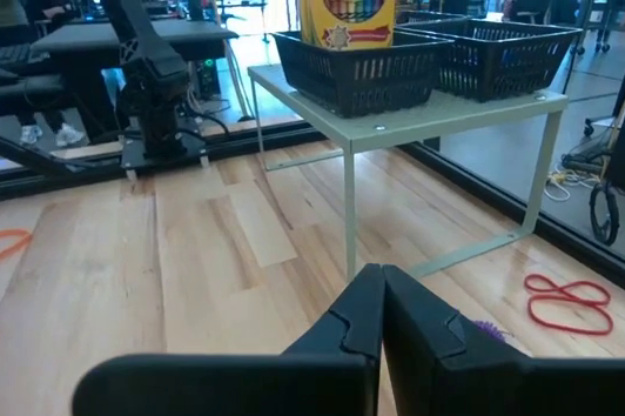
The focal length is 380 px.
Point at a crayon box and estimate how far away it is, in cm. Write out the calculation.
Position in the image: (344, 24)
Edge pixels: (301, 25), (392, 25)
Size in pixels = 392 - 301 = 91 px
Real size ≈ 8.2 cm
Depth = focal length × real size / size in pixels = 380 × 8.2 / 91 = 34.2 cm
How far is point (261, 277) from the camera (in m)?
0.37
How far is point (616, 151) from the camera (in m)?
2.12
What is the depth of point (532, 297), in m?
0.34
